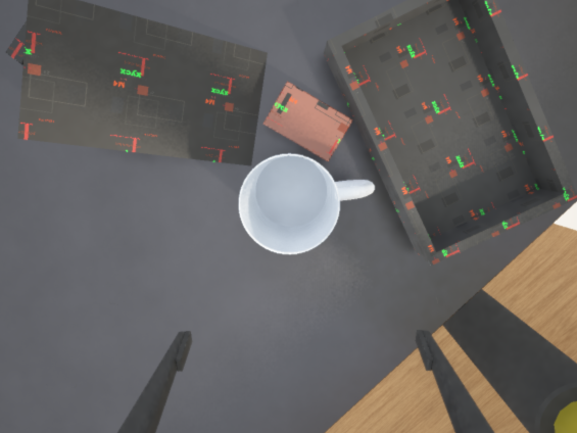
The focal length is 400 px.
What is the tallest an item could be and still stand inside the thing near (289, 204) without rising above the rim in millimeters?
87
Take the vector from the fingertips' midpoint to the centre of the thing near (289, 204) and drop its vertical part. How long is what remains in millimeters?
32
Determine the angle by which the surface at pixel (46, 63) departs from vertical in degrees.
60
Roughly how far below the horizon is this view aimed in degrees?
80
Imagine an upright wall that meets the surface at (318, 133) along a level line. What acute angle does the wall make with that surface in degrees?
90
